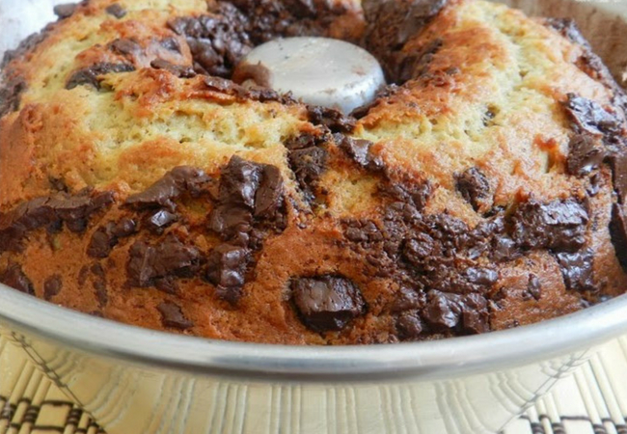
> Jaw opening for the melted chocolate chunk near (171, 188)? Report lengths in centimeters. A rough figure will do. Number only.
1
